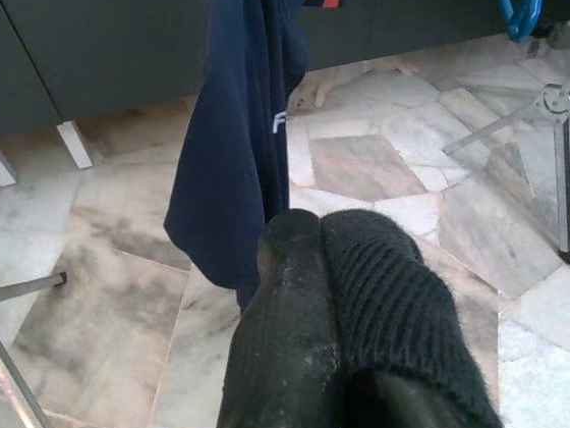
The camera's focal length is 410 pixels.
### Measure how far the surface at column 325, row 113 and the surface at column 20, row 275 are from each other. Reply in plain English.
Approximately 868 mm.

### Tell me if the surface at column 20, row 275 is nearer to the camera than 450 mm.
No

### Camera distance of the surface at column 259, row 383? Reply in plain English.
Maybe 74 mm.

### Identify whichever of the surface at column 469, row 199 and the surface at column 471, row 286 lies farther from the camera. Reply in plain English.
That's the surface at column 469, row 199.

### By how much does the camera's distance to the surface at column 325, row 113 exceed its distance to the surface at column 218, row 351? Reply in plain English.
It's 452 mm farther away.

